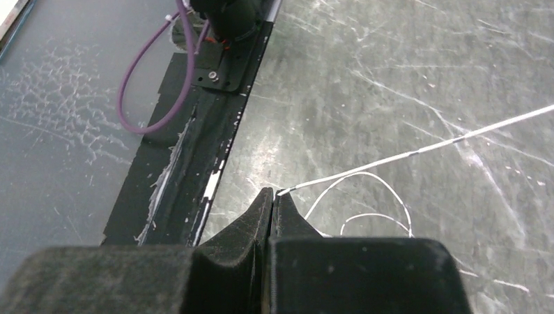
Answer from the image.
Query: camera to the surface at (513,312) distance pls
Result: 0.255 metres
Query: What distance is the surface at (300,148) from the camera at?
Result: 0.348 metres
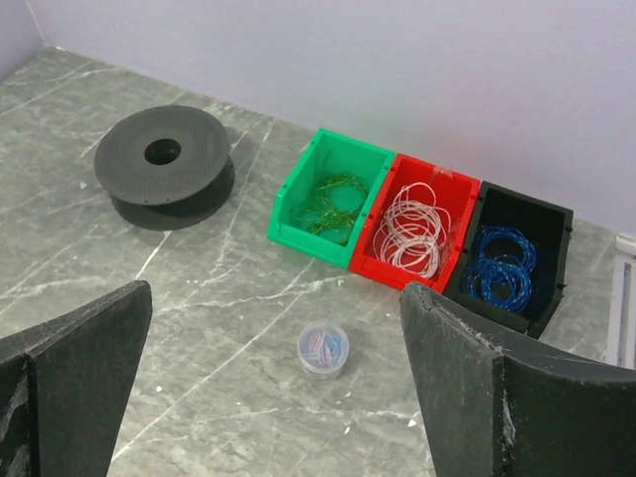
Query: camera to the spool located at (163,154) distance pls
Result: 0.649 metres
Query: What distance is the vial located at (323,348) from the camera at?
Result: 0.501 metres
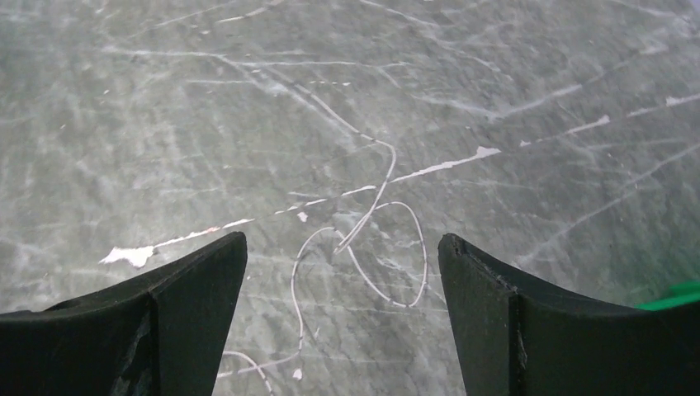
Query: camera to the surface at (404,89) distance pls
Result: 0.325 metres
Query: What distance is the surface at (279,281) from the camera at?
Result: 0.265 metres
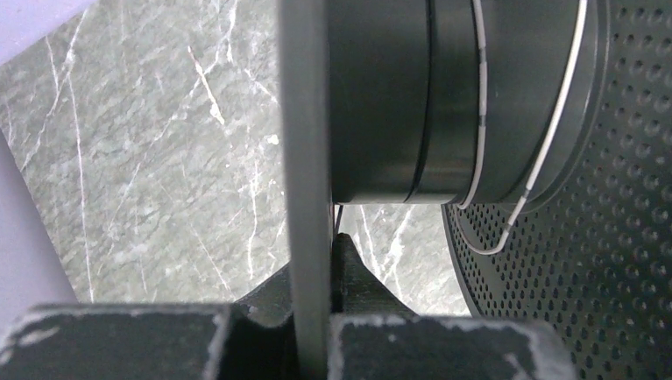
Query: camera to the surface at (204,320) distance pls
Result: 0.034 metres
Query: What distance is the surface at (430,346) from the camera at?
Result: 0.032 metres
